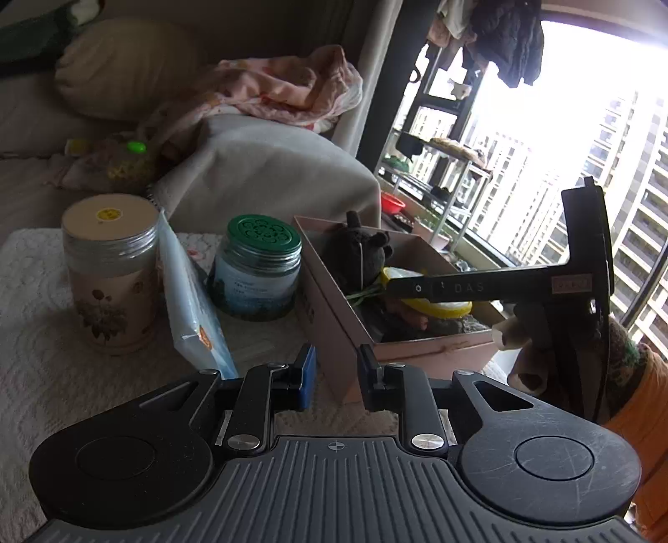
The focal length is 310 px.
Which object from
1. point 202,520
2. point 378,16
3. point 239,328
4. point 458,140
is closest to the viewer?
point 202,520

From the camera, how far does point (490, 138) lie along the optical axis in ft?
7.089

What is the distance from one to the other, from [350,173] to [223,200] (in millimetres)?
166

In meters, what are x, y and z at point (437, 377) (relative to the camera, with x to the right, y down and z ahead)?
(0.095, 0.094, 0.271)

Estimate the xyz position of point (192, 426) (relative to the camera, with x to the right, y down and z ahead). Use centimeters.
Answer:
(-3.5, 3.7, 6.4)

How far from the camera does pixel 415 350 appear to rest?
0.733 ft

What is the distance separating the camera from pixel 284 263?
24.7 centimetres

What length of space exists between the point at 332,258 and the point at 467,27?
70.07 inches

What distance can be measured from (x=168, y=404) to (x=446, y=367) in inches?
9.80

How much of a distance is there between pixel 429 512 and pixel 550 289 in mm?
172

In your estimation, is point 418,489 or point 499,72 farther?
point 499,72

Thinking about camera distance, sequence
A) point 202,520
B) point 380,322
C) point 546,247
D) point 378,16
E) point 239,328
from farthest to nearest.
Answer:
point 546,247 > point 378,16 > point 380,322 > point 239,328 > point 202,520

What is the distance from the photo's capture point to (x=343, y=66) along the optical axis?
21.53 inches

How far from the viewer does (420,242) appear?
427 mm

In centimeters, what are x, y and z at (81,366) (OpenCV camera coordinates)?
(-18.7, 6.6, 16.6)

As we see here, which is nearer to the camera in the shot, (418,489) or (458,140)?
(418,489)

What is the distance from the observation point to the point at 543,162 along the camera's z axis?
186.9 cm

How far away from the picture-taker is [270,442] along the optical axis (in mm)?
63

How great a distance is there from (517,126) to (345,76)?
214.0 centimetres

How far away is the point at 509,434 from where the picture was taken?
5.8 centimetres

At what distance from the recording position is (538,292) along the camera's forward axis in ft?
0.547

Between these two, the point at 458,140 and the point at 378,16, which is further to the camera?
the point at 458,140

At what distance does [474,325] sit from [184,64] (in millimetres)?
912
